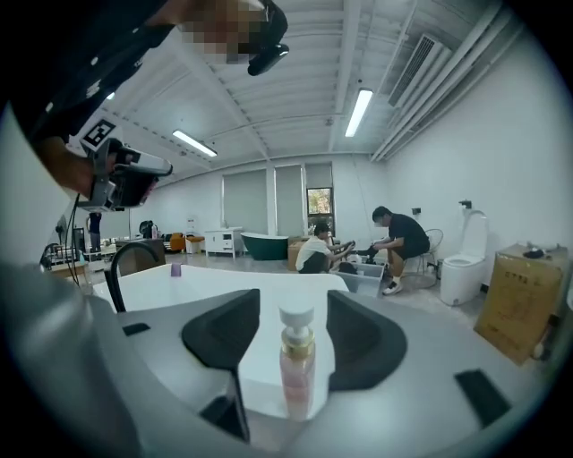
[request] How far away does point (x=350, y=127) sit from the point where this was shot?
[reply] around 2.0 m
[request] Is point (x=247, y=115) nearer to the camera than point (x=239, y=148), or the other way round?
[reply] point (x=247, y=115)
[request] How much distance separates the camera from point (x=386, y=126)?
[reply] around 2.1 m
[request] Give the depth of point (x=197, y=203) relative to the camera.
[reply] around 4.2 m
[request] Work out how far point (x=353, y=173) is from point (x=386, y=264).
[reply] around 2.6 m
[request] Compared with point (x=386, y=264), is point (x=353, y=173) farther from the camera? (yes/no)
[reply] yes
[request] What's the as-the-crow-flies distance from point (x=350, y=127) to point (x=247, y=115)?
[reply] around 1.9 m
